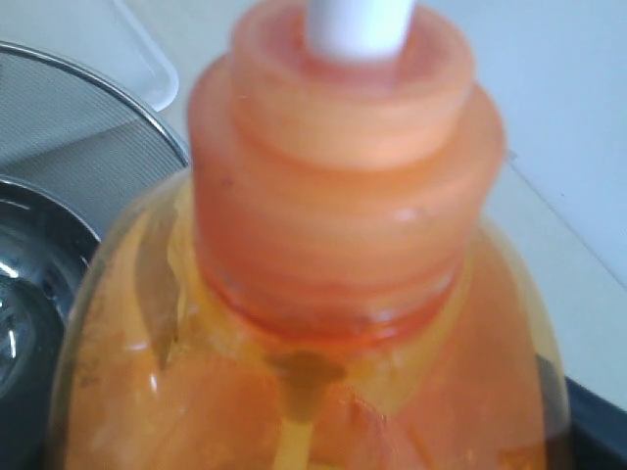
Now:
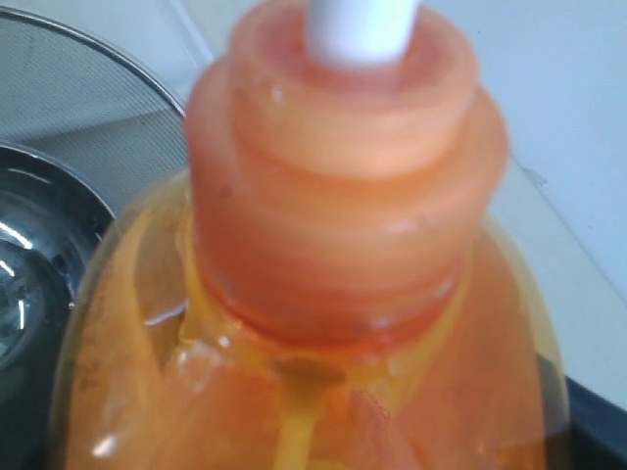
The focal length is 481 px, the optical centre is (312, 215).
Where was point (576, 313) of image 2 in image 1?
[547, 282]
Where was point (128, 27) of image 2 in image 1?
[67, 44]
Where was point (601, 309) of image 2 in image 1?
[571, 276]
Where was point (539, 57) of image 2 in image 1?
[485, 33]
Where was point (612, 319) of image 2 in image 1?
[584, 284]
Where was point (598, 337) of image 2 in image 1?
[571, 303]
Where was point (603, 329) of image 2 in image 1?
[576, 295]
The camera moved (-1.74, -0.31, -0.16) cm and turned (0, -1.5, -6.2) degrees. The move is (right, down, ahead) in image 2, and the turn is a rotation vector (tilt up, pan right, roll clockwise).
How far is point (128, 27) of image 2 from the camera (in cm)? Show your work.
Same point in image 1: (67, 44)
Lens distortion: small
Without the rotation = (67, 44) rotated by (0, 1.5, 6.2) degrees = (102, 22)
Shift in x = 102 - 128 = -26 px
Pixels from centre = 102 - 312 = -210 px
Depth = (focal length · move right - pixels from centre · move ahead) / shift = (481 · (-1.74) - (-210) · (-0.16)) / (-26) = (-836.94 - 33.6) / (-26) = -870.54 / (-26) = 33.5 cm
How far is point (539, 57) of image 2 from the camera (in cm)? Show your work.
Same point in image 1: (485, 33)
Lens distortion: small
Without the rotation = (485, 33) rotated by (0, 1.5, 6.2) degrees = (518, 52)
Shift in x = 518 - 539 = -21 px
Pixels from centre = 518 - 312 = 206 px
Depth = (focal length · move right - pixels from centre · move ahead) / shift = (481 · (-1.74) - 206 · (-0.16)) / (-21) = (-836.94 - (-32.96)) / (-21) = -803.98 / (-21) = 38.3 cm
